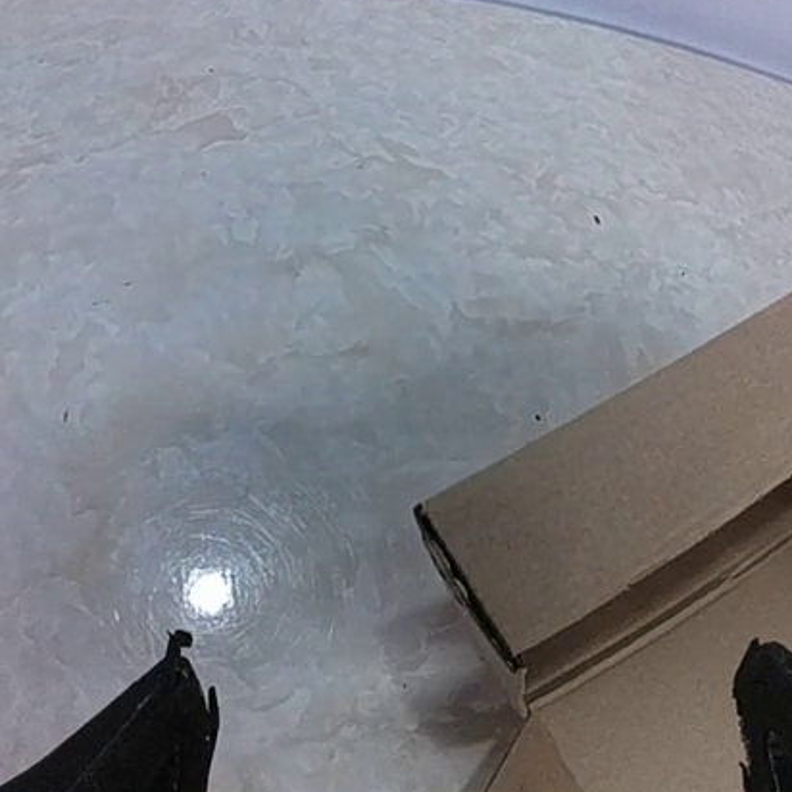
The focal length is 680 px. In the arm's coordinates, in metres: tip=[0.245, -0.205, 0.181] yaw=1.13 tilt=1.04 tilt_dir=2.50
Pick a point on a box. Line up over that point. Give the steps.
Box: at (702, 518)
Where the gripper would land: (325, 714)
Error right in the image ≈ 0.073 m
Error up in the image ≈ 0.042 m
Image right, in the arm's axes = (cos(yaw), sin(yaw)) = (cos(1.13), sin(1.13)) = (0.427, 0.904)
Image up, in the arm's axes = (-sin(yaw), cos(yaw)) = (-0.904, 0.427)
Move = error right × image right + error up × image up = 0.073 × (0.427, 0.904) + 0.042 × (-0.904, 0.427) = (-0.007, 0.084) m
Target = tip + move = (0.245, -0.205) + (-0.007, 0.084) = (0.238, -0.121) m
Distance to move = √((-0.007)² + 0.084²) = 0.084 m
Lined up to begin with (within 0.02 m)? 0.084 ≥ 0.02, so no
